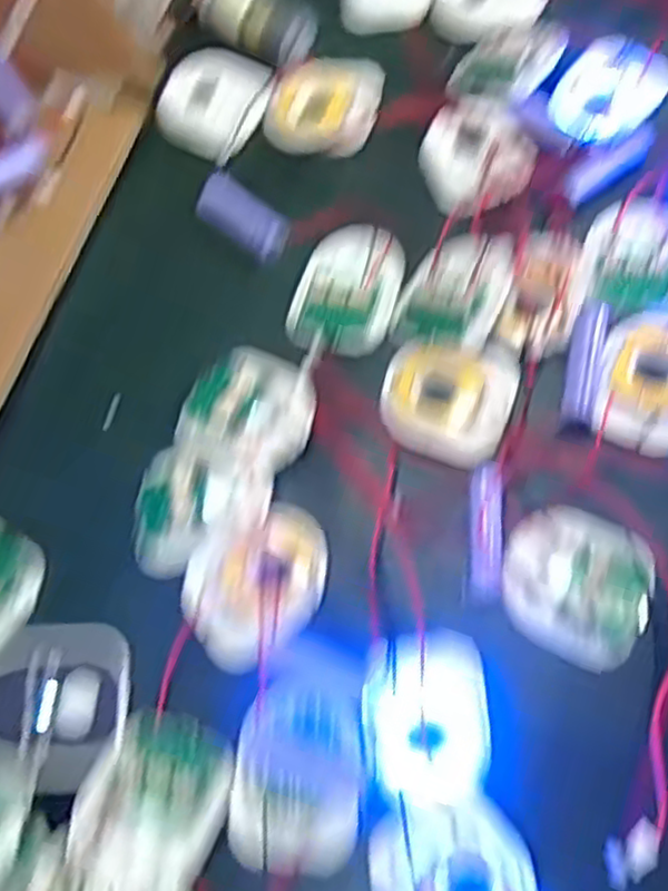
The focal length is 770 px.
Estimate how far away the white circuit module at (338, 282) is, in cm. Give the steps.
Opposite edges: (371, 225), (332, 353)
True size ≈ 6.4 cm
Size in the image = √((371 - 332)² + (353 - 225)²) = 134 px
Distance = focal length · true size / size in the image = 770 · 6.4 / 134 = 36.8 cm
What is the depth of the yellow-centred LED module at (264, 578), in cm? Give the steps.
Opposite edges: (193, 634), (324, 533)
True size ≈ 6.9 cm
Size in the image = √((324 - 193)² + (634 - 533)²) = 165 px
Distance = focal length · true size / size in the image = 770 · 6.9 / 165 = 32.2 cm
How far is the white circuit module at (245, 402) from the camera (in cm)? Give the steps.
Opposite edges: (186, 395), (309, 436)
True size ≈ 5.8 cm
Size in the image = √((309 - 186)² + (436 - 395)²) = 130 px
Distance = focal length · true size / size in the image = 770 · 5.8 / 130 = 34.4 cm
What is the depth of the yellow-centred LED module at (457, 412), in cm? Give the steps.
Opposite edges: (379, 401), (515, 401)
True size ≈ 6.0 cm
Size in the image = 515 - 379 = 136 px
Distance = focal length · true size / size in the image = 770 · 6.0 / 136 = 34.0 cm
